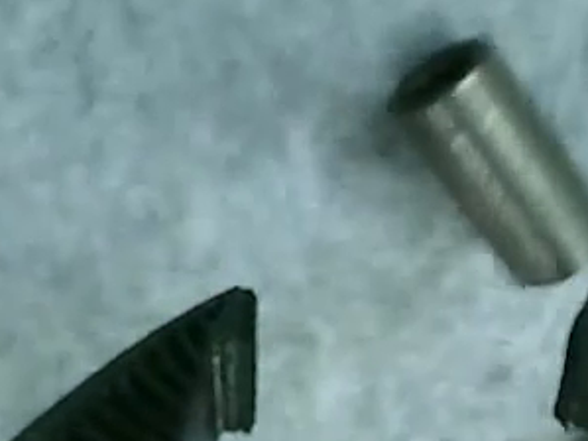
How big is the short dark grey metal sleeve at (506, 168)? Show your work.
Physical span ~ 3.8 cm
Edge pixels: (425, 58), (580, 269)
Apparent span = sqrt((580 - 425)**2 + (269 - 58)**2) = 262 px
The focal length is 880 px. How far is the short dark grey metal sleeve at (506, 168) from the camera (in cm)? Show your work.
Distance = focal length * physical span / apparent span = 880 * 3.8 / 262 = 12.8 cm
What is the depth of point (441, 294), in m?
0.15
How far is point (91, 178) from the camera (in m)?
0.14
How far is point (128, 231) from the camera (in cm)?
14.0
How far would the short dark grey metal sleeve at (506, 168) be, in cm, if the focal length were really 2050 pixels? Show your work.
Distance = focal length * physical span / apparent span = 2050 * 3.8 / 262 = 29.7 cm
